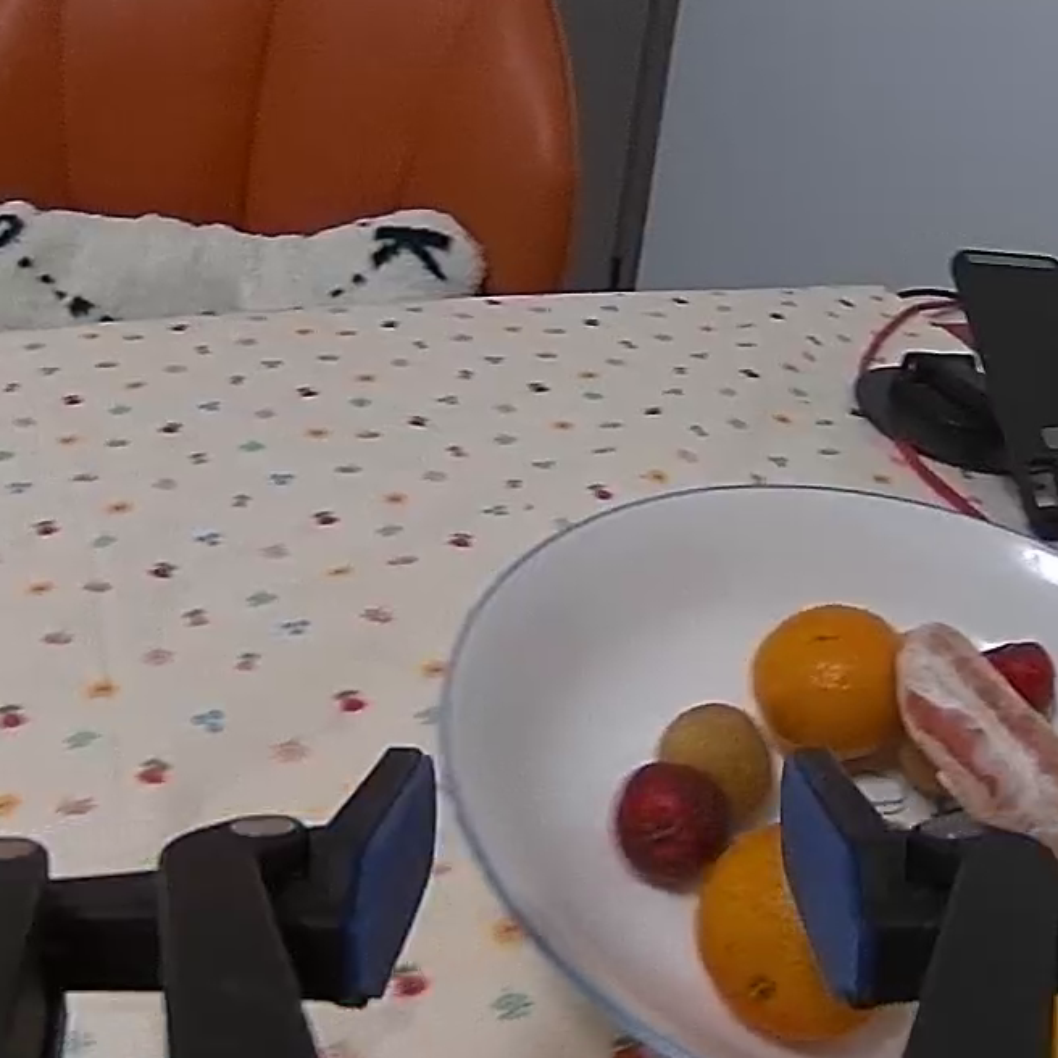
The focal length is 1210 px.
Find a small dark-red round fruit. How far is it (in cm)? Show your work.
Position in the image: (674, 821)
Opposite edges: (629, 864), (709, 777)
Size in pixels = √((709 − 629)² + (864 − 777)²) = 118 px
Physical size ≈ 2.5 cm
Distance = focal length × physical size ÷ size in pixels = 1210 × 2.5 ÷ 118 = 25.6 cm
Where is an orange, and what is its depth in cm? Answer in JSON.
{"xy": [755, 952], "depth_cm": 19.9}
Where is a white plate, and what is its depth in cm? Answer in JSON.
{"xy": [629, 618], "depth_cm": 30.1}
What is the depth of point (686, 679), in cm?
30.1
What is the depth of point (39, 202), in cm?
72.8
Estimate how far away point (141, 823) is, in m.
0.245
